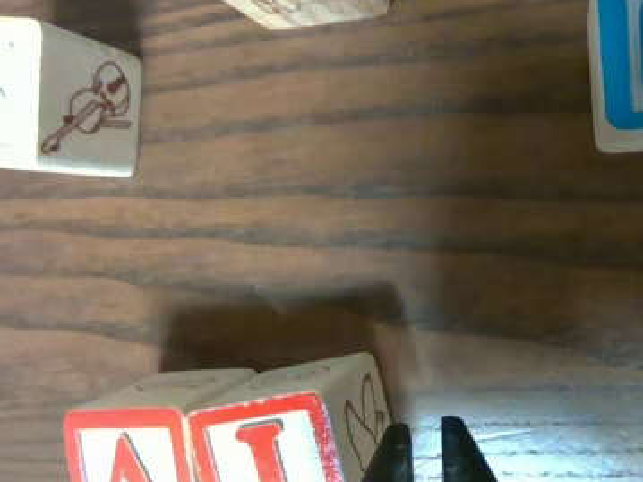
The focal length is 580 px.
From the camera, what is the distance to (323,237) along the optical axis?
0.135m

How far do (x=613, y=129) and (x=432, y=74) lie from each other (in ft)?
0.159

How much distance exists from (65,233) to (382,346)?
0.298 ft

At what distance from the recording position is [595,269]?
11.2cm

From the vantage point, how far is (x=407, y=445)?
84 mm

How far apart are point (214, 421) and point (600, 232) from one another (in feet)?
0.278

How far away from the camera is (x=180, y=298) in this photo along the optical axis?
15.1 centimetres

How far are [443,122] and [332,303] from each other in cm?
4.8

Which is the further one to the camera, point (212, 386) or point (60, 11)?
point (60, 11)

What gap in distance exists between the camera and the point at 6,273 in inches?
6.80

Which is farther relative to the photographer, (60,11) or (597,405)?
(60,11)

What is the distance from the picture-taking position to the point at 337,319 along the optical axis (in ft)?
0.442

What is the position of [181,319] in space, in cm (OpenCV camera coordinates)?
(-3.4, 2.0, 15.1)

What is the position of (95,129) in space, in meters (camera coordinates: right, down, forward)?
(-0.050, -0.025, 0.140)

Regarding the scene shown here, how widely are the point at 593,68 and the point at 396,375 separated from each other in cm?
7.5

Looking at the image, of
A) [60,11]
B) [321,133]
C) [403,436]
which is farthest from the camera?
[60,11]

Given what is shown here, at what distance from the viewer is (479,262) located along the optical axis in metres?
0.121

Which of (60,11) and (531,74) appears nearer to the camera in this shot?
(531,74)

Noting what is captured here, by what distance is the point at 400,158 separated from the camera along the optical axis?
0.128 meters

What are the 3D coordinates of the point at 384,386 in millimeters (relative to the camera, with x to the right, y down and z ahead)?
(15, 33, 131)

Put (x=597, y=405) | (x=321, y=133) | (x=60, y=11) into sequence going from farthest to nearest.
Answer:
(x=60, y=11) > (x=321, y=133) > (x=597, y=405)

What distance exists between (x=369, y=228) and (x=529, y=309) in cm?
3.9

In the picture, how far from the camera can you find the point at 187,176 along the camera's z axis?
14.9cm
